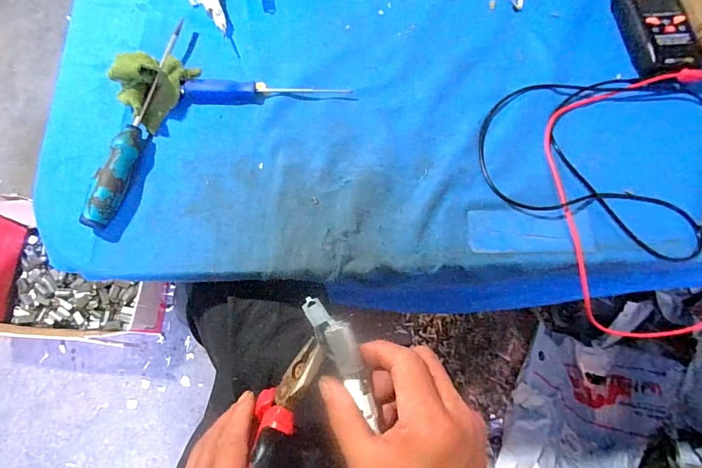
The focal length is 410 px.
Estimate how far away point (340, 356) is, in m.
0.286
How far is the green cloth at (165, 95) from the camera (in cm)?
42.2
